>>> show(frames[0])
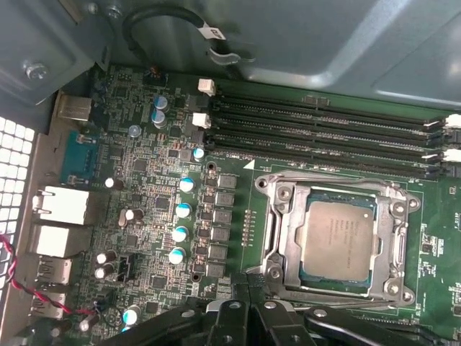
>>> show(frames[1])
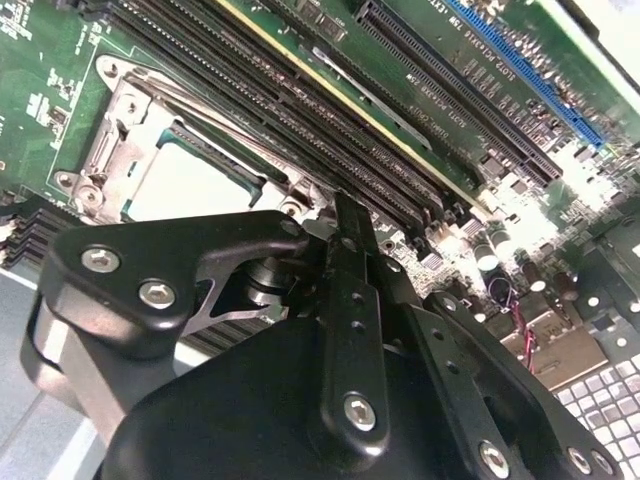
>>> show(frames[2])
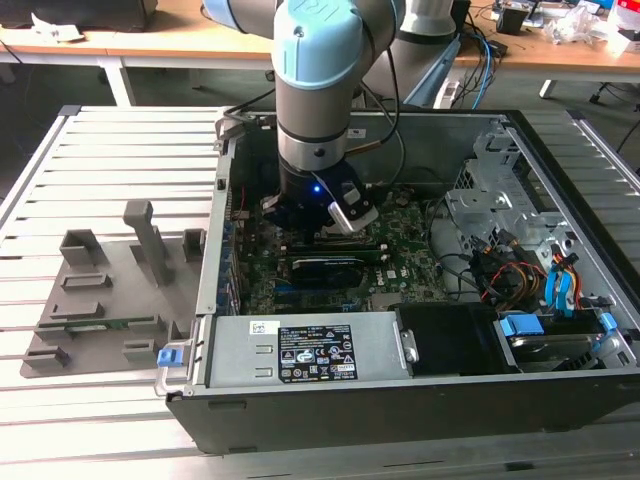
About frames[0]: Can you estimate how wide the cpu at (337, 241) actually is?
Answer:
0.042 m.
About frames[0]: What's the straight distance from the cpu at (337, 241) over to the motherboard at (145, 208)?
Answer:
0.118 m.
